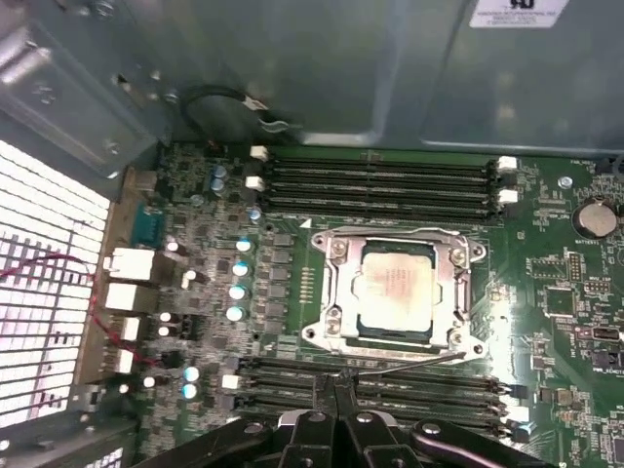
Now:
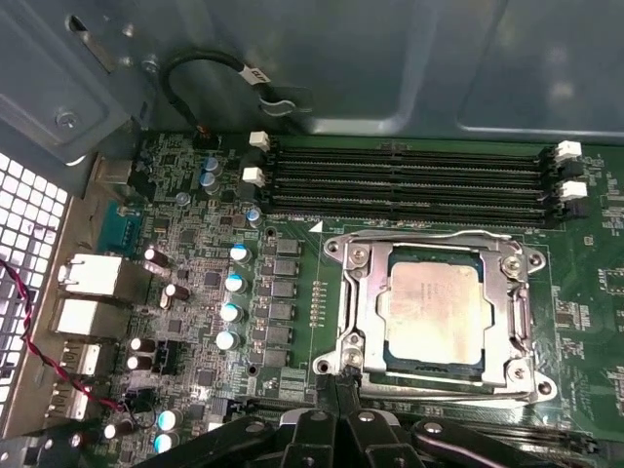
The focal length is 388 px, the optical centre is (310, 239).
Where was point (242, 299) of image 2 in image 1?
[247, 282]
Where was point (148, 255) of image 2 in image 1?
[172, 248]
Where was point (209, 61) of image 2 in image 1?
[218, 96]
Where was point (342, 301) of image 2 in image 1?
[325, 283]
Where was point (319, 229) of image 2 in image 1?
[308, 225]
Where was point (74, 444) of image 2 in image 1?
[122, 391]
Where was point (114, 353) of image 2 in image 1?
[147, 324]
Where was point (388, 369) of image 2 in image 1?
[360, 335]
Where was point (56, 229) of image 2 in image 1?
[102, 229]
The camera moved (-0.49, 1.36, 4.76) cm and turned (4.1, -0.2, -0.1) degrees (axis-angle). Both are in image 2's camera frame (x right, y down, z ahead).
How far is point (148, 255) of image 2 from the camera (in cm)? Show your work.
Same point in image 1: (172, 248)
Lens distortion: small
Without the rotation = (172, 248) rotated by (-4.1, 0.2, 0.1) degrees = (173, 276)
Parallax in x = 173 − 148 = 25 px
Pixels from centre = 173 − 310 = -137 px
Depth = (focal length × move right − pixels from centre × move ahead) ÷ parallax = (388 × (-0.49) − (-137) × 4.76) ÷ 25 = (-190.12 − (-652.12)) ÷ 25 = 462 ÷ 25 = 18.5 cm
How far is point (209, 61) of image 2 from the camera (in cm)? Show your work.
Same point in image 1: (218, 96)
Lens distortion: small
Without the rotation = (218, 96) rotated by (-4.1, 0.2, 0.1) degrees = (222, 127)
Parallax in y = 127 − 61 = 66 px
Pixels from centre = 127 − 239 = -112 px
Depth = (focal length × move down − pixels from centre × move ahead) ÷ parallax = (388 × 1.36 − (-112) × 4.76) ÷ 66 = (527.68 − (-533.12)) ÷ 66 = 1060.8 ÷ 66 = 16.1 cm
